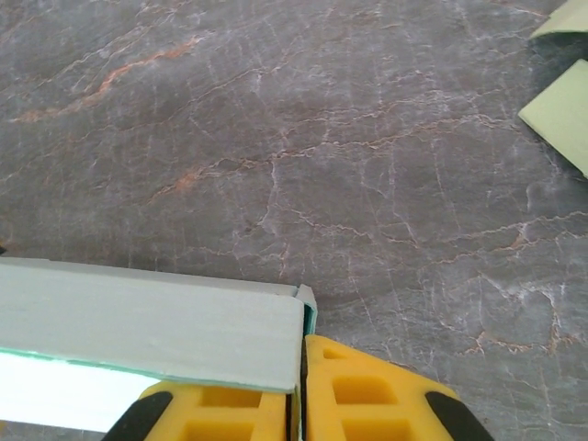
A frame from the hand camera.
**Does the camera see the surface at (x=177, y=148) from a shorter distance than the box @ (x=148, y=325)? Yes or no?**
no

**Find the depth of the surface at (x=494, y=305). Reply in plain English.**
17.4 cm from the camera.

**Estimate the distance from the camera to the surface at (x=154, y=357). Reply in plain English.**
It's 7.0 cm away.

**Tell me the distance from the camera to the surface at (x=382, y=127). Reply in plain English.**
It's roughly 20.6 cm from the lens.

**Am I right that the surface at (x=468, y=401) is closer to the camera than the surface at (x=384, y=367), or not? Yes or no?**
no

**What is the distance between the camera and the surface at (x=234, y=32)? Reply in plain English.**
Around 24.8 cm.

**distance the surface at (x=382, y=127) and the box @ (x=148, y=325)
Reply in plain English.**
That's roughly 16.8 cm.

**Estimate the true distance between the surface at (x=154, y=357) and the surface at (x=384, y=367). Reply in plain English.**
It comes to 4.6 cm.

